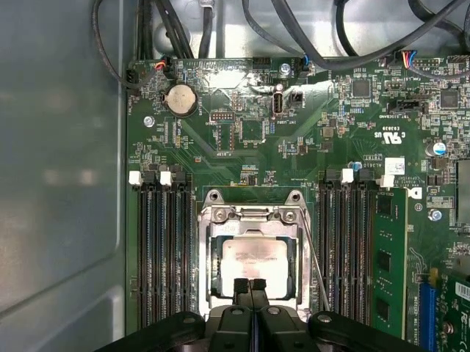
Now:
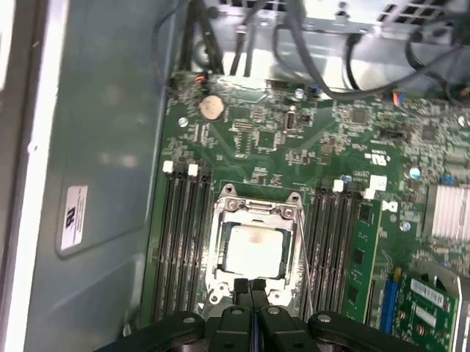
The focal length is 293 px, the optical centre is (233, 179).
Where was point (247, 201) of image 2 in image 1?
[238, 208]
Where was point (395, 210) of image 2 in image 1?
[420, 196]
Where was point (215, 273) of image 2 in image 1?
[210, 301]
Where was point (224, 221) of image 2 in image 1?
[212, 235]
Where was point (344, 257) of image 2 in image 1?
[365, 262]
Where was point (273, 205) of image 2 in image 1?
[270, 209]
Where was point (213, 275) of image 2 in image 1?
[207, 303]
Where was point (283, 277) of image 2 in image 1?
[294, 296]
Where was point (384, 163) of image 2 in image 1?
[399, 141]
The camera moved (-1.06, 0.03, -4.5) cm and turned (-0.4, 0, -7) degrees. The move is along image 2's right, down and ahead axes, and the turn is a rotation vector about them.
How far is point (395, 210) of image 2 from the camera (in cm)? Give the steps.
Match in image 1: (420, 196)
Lens distortion: small
Without the rotation = (420, 196) rotated by (0.4, 0, 7) degrees = (417, 217)
Disparity in x = 417 - 395 = 22 px
Pixels from centre = 417 - 233 = 184 px
Depth = (focal length × move right - pixels from centre × move ahead) / disparity = (293 × (-1.06) - 184 × (-4.5)) / 22 = (-310.58 - (-828)) / 22 = 517.42 / 22 = 23.5 cm
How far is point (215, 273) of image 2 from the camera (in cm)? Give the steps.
Match in image 1: (210, 301)
Lens distortion: small
Without the rotation = (210, 301) rotated by (0.4, 0, 7) degrees = (196, 295)
Disparity in y = 295 - 273 = 22 px
Pixels from centre = 295 - 179 = 116 px
Depth = (focal length × move down - pixels from centre × move ahead) / disparity = (293 × 0.03 - 116 × (-4.5)) / 22 = (8.79 - (-522)) / 22 = 530.79 / 22 = 24.1 cm
